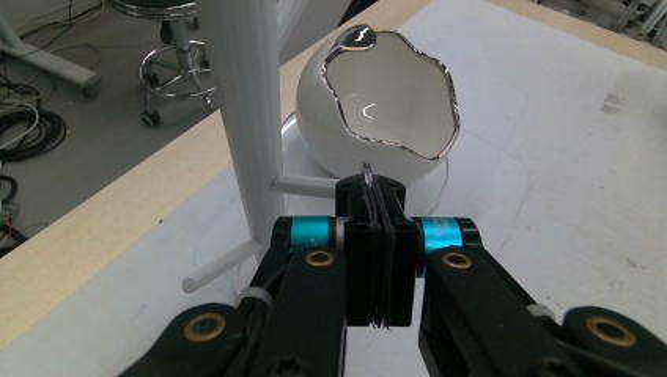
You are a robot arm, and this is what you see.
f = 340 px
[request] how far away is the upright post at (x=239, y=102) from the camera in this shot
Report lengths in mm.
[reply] Its depth is about 105 millimetres.
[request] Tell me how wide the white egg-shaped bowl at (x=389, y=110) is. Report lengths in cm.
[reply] 12.3 centimetres, roughly.
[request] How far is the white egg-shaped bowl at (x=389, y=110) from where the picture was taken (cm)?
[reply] It's about 32.0 centimetres away.
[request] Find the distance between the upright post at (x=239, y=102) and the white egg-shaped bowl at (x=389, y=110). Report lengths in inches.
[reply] Around 9.2 inches.
